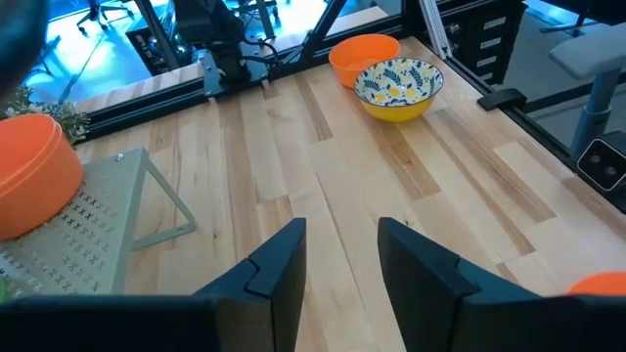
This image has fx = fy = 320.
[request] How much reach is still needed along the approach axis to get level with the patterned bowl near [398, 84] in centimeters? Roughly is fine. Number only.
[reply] 41
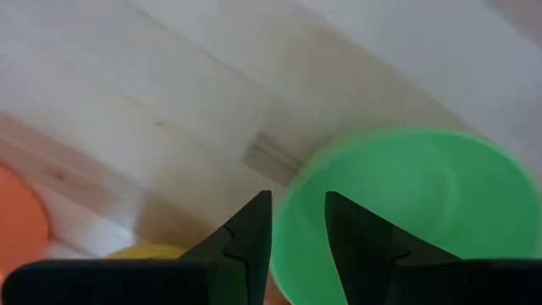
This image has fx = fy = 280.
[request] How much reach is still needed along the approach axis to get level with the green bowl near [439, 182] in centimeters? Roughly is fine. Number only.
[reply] 4
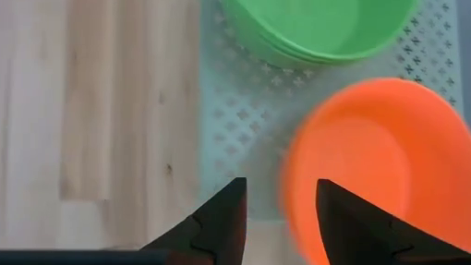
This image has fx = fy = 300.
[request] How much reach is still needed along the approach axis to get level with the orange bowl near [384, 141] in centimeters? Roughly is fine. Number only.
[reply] 10
